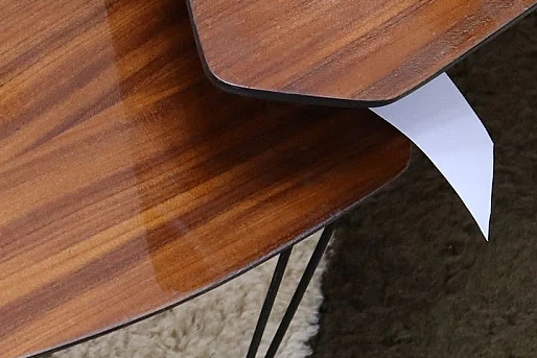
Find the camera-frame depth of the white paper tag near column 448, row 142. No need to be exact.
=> About 160 cm.
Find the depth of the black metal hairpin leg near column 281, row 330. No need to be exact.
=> About 176 cm.
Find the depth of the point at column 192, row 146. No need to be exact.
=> About 158 cm.
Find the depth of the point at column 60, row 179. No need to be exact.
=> About 156 cm.
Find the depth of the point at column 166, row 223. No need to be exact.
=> About 154 cm.
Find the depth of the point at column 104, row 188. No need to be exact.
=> About 156 cm.
